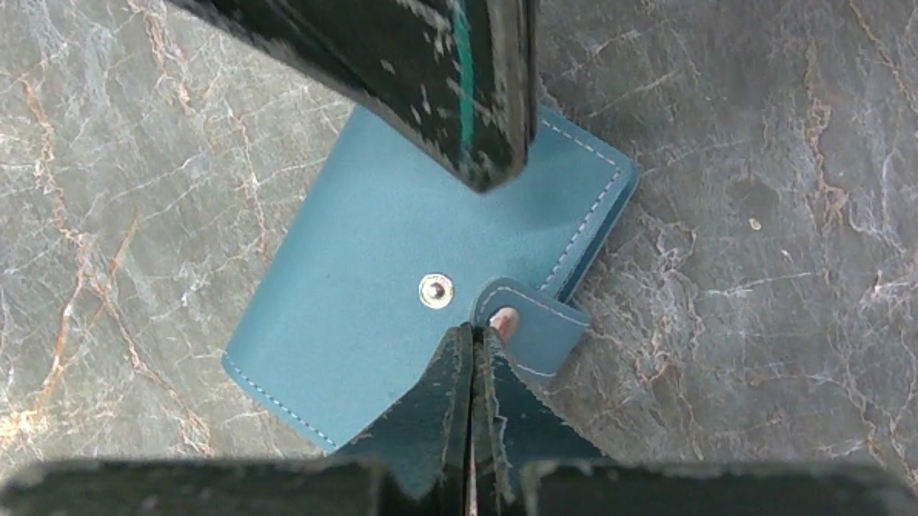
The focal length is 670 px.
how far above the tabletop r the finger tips 4.8cm
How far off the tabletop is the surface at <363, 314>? 3.1cm
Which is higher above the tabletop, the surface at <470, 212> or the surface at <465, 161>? the surface at <465, 161>
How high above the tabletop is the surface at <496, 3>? 9.3cm
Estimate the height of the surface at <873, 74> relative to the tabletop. 0.0cm
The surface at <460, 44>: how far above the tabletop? 8.6cm
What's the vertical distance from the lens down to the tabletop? 19.4cm
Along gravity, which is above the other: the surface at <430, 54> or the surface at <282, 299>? the surface at <430, 54>
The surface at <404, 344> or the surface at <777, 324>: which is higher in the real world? the surface at <404, 344>
